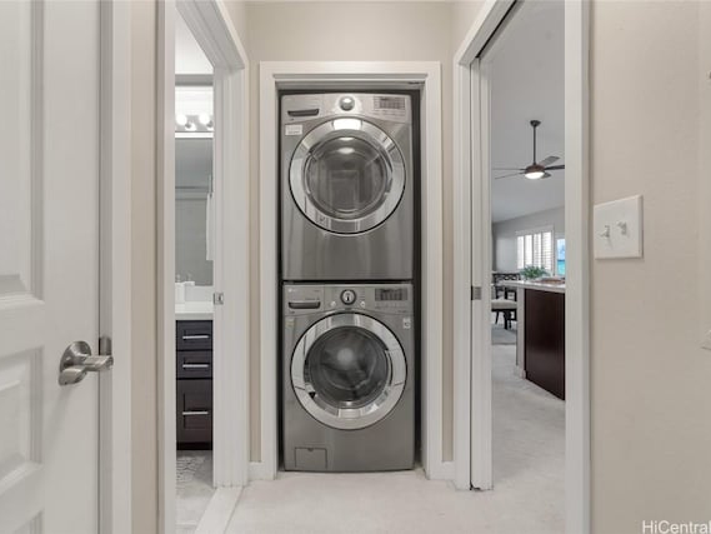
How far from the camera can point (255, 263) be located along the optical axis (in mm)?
1910

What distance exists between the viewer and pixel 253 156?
1920 mm

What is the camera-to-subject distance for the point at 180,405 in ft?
6.92

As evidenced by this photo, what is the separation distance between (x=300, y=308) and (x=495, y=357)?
3.55 metres

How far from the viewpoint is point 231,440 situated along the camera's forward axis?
1.83 meters

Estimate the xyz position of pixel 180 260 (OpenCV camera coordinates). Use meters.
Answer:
(-1.19, -0.04, 2.60)

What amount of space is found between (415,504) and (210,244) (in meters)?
1.92

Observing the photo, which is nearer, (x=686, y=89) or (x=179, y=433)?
(x=686, y=89)

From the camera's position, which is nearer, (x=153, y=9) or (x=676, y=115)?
(x=676, y=115)

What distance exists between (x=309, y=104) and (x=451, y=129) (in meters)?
0.74

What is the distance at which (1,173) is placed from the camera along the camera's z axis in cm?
55

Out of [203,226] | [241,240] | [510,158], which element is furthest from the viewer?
[510,158]

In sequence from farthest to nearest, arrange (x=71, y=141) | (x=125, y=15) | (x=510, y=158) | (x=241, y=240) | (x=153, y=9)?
(x=510, y=158) > (x=241, y=240) > (x=153, y=9) > (x=125, y=15) > (x=71, y=141)

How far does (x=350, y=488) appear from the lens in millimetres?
1883

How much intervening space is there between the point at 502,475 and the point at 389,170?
1.68 meters

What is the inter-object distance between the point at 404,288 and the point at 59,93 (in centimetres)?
163

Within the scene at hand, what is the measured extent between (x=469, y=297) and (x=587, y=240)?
965 mm

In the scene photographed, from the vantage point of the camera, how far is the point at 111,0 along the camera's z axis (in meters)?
0.76

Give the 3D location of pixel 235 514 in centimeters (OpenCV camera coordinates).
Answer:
(-52, 107, 166)

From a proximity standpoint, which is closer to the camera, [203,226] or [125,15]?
[125,15]

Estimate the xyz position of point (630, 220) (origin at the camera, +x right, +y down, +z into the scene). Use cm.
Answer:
(56, -9, 80)

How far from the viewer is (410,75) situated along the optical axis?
76.8 inches

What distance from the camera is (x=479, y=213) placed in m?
1.87
